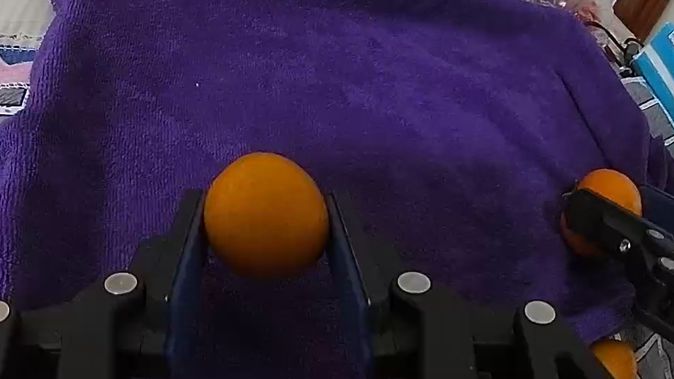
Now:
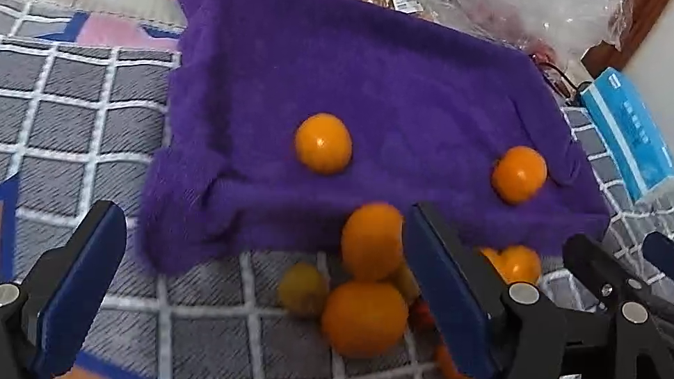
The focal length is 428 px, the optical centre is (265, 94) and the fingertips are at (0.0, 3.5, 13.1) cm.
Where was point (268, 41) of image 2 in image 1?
[185, 40]
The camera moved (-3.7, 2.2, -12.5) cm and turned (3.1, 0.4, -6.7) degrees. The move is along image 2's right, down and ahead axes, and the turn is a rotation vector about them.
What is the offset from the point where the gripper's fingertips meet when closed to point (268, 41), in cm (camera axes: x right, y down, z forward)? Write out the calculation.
In image 1: (185, 40)
Lens distortion: small
Without the rotation = (185, 40) rotated by (-3.1, -0.4, 6.7) degrees = (188, 54)
Parallax in x = 188 − 268 = -80 px
Pixels from centre = 188 − 265 = -77 px
Depth = (focal length × move right − pixels from centre × move ahead) / parallax = (428 × (-3.7) − (-77) × (-12.5)) / (-80) = (-1583.6 − 962.5) / (-80) = -2546.1 / (-80) = 31.8 cm
Right of the camera = (x − centre x) × depth / focal length = (268 − 265) × 31.8 / 428 = 0.2 cm
Down from the camera = (y − centre y) × depth / focal length = (41 − 94) × 31.8 / 428 = -3.9 cm
From the fingertips = (right, down, depth) − fingertips = (0.2, -3.9, 31.8) − (0.0, 3.5, 13.1) = (0.2, -7.4, 18.7) cm
If I closed now, would that point be between the fingertips? no
